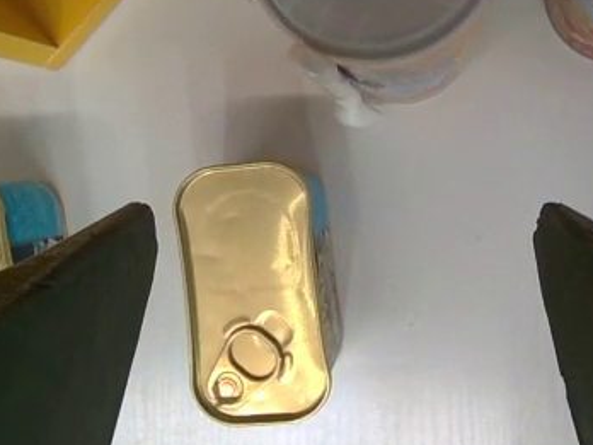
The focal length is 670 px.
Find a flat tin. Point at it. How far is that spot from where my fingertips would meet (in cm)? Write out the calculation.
Where the fingertips would meet: pixel (342, 215), depth ≈ 14.9 cm
Flat tin: pixel (254, 290), depth ≈ 25.9 cm
Ahead = object depth − fingertip depth = 25.9 − 14.9 = 11.0 cm
Right of the fingertips ≈ -3.6 cm
Down from the fingertips ≈ 4.2 cm
Total distance = √(ahead² + right² + down²) = √(11.0² + (-3.6)² + 4.2²) = 12.3 cm
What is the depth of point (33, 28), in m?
0.305
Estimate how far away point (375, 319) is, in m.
0.302
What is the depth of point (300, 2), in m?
0.163
